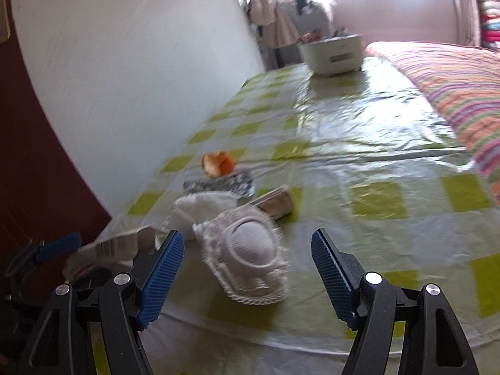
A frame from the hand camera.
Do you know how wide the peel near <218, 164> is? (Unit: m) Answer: 0.036 m
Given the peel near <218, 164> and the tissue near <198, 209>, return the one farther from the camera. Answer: the peel
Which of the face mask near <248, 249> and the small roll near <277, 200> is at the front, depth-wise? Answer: the face mask
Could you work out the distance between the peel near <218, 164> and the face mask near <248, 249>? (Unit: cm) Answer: 16.9 cm
